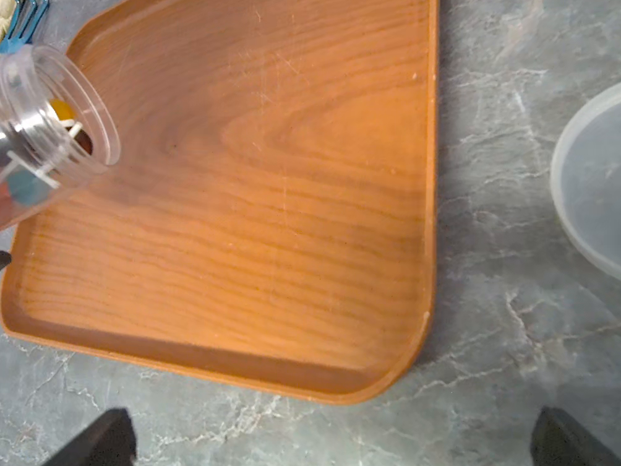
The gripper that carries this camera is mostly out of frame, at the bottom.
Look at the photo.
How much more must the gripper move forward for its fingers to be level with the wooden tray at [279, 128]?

0.130 meters or so.

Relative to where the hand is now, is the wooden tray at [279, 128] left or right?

From what I can see, left.

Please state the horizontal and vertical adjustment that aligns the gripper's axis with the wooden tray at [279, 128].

Go 0.026 meters to the left and 0.027 meters up.

